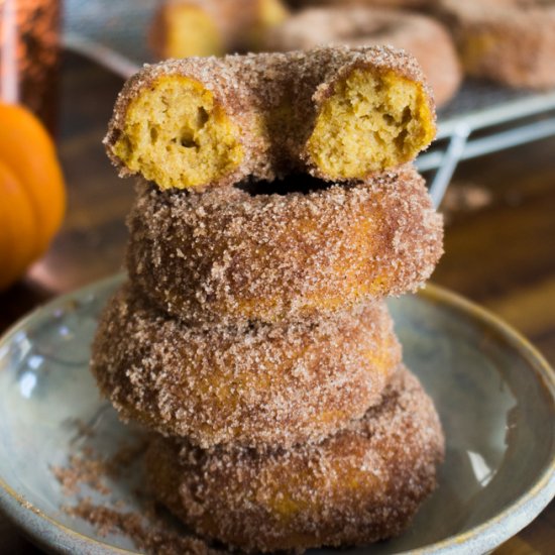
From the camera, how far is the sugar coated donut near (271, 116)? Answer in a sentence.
Relative to the camera, the sugar coated donut near (271, 116) sits at a depth of 30.0 centimeters.
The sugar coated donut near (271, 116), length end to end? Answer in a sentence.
Measured along its longest side, the sugar coated donut near (271, 116) is about 7.1 centimeters.
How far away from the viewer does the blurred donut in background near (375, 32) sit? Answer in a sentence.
The depth at the blurred donut in background near (375, 32) is 57.3 centimeters.
